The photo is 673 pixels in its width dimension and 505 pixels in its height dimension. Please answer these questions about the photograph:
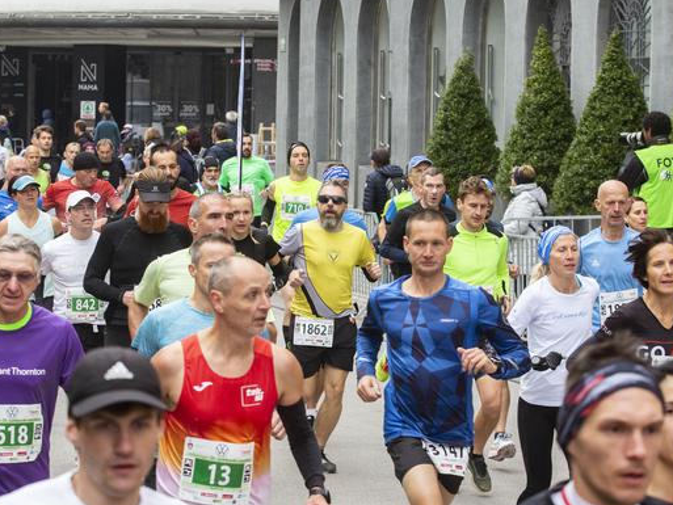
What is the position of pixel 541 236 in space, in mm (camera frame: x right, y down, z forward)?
(1903, -147, 19249)

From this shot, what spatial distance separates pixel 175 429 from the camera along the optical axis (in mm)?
7207

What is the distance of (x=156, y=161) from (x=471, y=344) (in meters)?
9.23

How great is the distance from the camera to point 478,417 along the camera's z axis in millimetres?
12161

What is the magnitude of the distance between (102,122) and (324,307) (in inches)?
1018

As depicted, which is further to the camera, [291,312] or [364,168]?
[364,168]

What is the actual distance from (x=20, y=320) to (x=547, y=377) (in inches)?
129

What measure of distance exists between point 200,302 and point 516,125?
20.9 metres

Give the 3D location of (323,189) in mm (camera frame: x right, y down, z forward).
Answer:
(-84, -402, 13174)

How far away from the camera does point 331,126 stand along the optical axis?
134 feet

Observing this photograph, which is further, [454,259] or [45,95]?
[45,95]

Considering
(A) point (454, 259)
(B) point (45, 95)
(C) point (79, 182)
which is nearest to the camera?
(A) point (454, 259)

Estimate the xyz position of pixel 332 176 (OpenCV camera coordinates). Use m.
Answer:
(-0.03, -0.53, 14.37)

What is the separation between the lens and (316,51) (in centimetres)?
4033

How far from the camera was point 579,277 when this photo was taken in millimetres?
11503

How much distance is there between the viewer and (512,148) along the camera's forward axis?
94.1 ft

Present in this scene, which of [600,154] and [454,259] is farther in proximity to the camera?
[600,154]

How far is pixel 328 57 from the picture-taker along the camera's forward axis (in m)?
40.6

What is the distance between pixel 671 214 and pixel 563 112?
898 cm

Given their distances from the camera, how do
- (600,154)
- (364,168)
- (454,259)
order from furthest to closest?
1. (364,168)
2. (600,154)
3. (454,259)

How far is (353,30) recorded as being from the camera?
38336 millimetres

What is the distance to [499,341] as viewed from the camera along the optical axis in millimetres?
8935

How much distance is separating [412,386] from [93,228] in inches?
217
